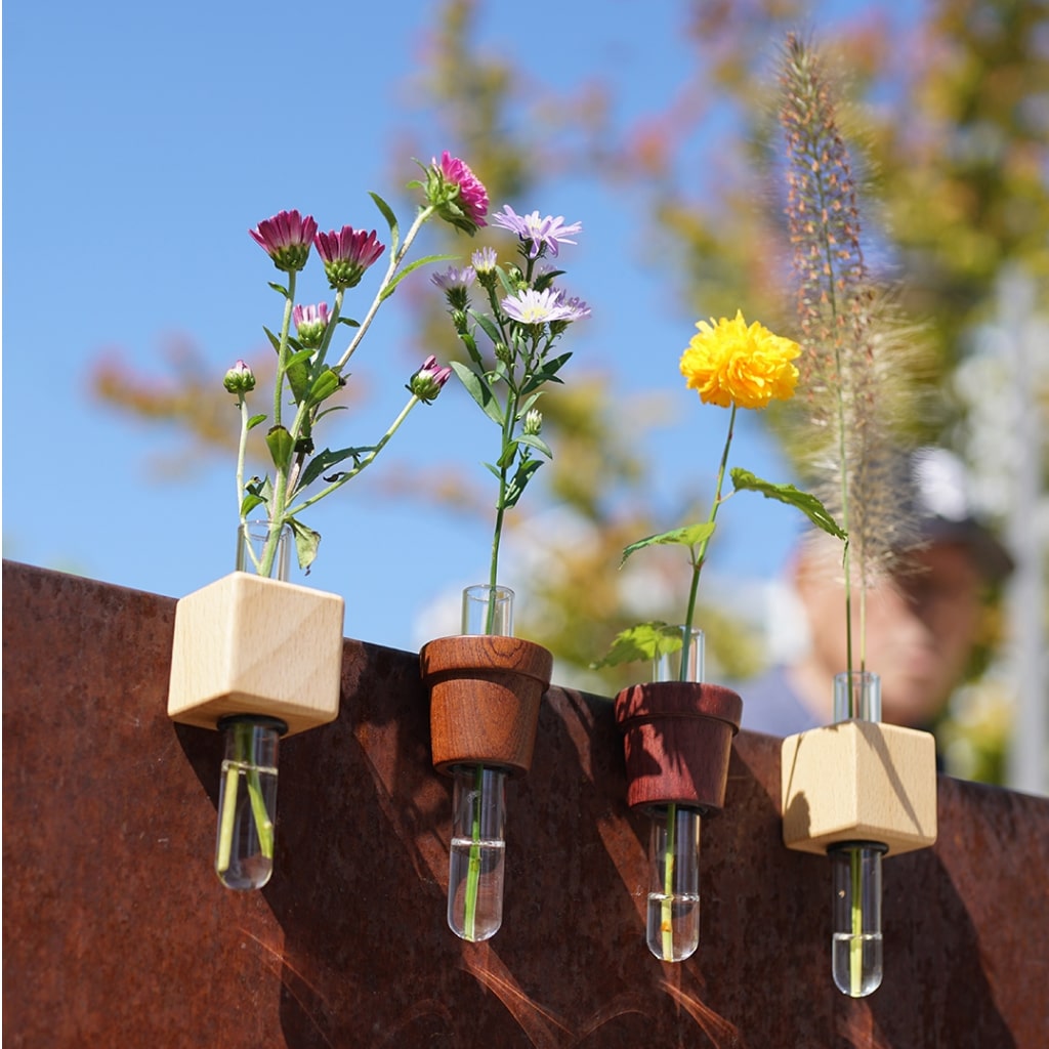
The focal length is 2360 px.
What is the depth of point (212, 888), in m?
0.628
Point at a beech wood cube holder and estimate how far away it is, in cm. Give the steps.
Position in the image: (256, 654)
Opposite edges: (172, 660), (340, 647)
Size in the image = sqrt((340 - 172)**2 + (660 - 647)**2) = 169 px
True size ~ 4.4 cm
Distance from the camera = focal length * true size / size in the image = 2360 * 4.4 / 169 = 61.4 cm
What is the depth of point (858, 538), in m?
0.767
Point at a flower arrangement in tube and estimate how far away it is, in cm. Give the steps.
Position in the image: (489, 609)
Opposite edges: (468, 938), (520, 215)
Size in the image = sqrt((520 - 468)**2 + (938 - 215)**2) = 725 px
True size ~ 20.7 cm
Distance from the camera = focal length * true size / size in the image = 2360 * 20.7 / 725 = 67.4 cm
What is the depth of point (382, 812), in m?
0.662
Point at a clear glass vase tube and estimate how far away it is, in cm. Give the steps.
Position in the image: (250, 746)
Opposite edges: (241, 887), (262, 519)
Size in the image = sqrt((262 - 241)**2 + (887 - 519)**2) = 369 px
True size ~ 9.7 cm
Distance from the camera = focal length * true size / size in the image = 2360 * 9.7 / 369 = 62.0 cm
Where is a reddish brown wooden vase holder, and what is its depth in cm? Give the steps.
Position in the image: (485, 700)
Opposite edges: (481, 763), (487, 635)
Size in the image = sqrt((487 - 481)**2 + (763 - 635)**2) = 128 px
True size ~ 3.6 cm
Distance from the camera = focal length * true size / size in the image = 2360 * 3.6 / 128 = 66.4 cm
